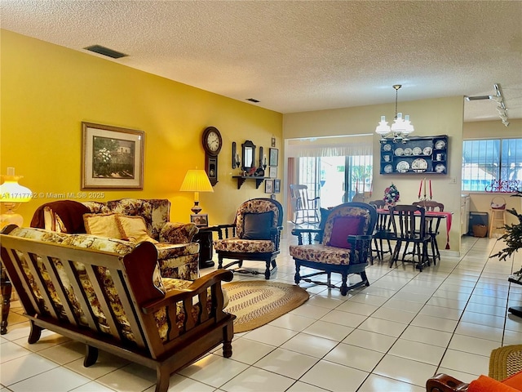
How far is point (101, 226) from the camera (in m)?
3.715
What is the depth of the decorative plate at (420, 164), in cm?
662.1
